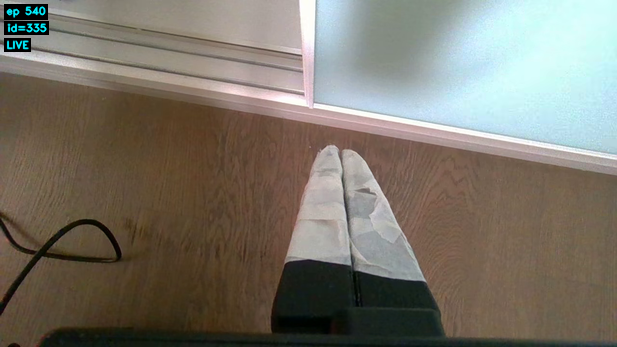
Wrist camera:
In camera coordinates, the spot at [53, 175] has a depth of 22.9 inches.
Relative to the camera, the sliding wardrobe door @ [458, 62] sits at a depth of 14.1 inches.
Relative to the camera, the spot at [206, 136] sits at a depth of 23.3 inches.
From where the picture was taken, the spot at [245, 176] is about 23.1 inches away.
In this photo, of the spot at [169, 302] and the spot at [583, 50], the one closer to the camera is the spot at [583, 50].
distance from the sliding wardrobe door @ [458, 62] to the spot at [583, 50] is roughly 4.5 inches
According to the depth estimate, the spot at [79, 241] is 22.5 inches from the camera.
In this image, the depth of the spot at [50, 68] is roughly 22.1 inches.
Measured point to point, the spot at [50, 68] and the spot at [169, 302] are 19.0 inches apart.
